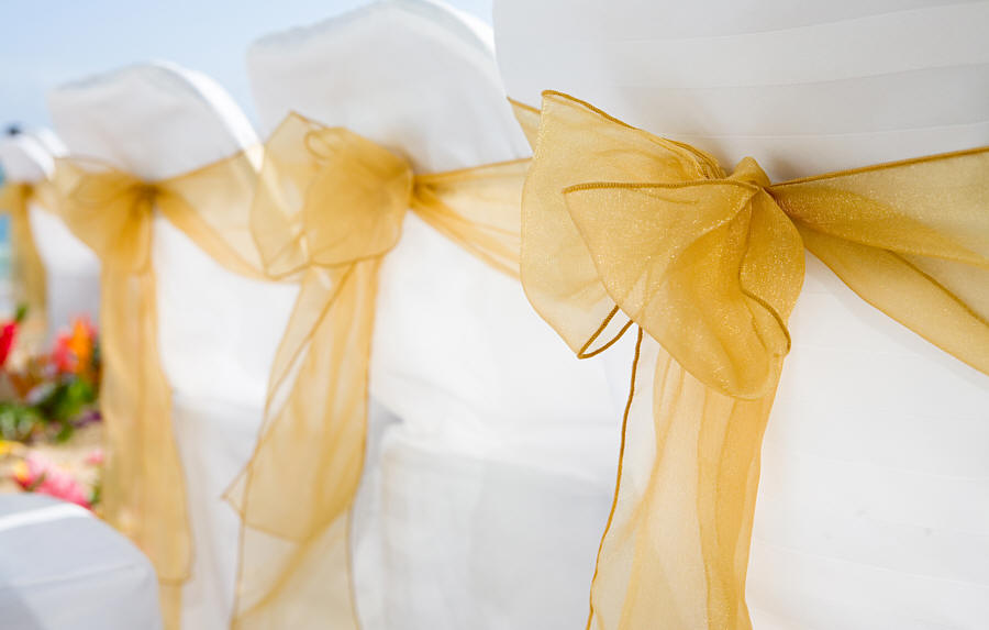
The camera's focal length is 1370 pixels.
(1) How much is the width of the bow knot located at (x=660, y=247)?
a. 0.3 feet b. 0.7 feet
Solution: b.
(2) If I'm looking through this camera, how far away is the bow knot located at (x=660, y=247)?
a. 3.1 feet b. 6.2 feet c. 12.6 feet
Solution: a.
